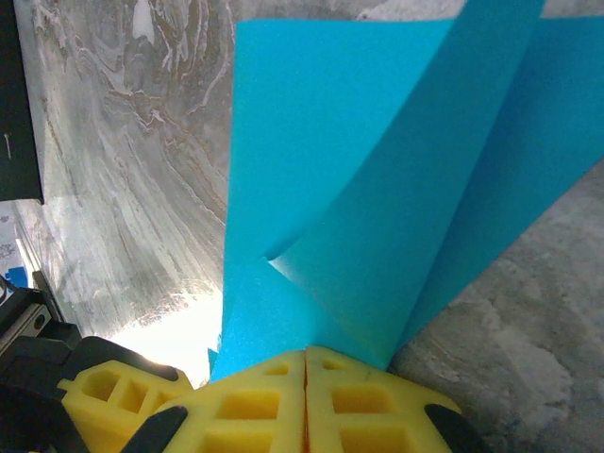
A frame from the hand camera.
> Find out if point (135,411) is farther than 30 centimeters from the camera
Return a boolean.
false
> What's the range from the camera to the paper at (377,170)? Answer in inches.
Around 2.8 inches.
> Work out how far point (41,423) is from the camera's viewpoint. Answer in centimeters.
Depth: 13.3 centimeters.
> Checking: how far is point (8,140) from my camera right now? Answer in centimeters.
Estimated at 34.4 centimeters.
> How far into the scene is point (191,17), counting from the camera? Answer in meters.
About 0.116 meters.
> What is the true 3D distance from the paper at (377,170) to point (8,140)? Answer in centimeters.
approx 40.6 centimeters
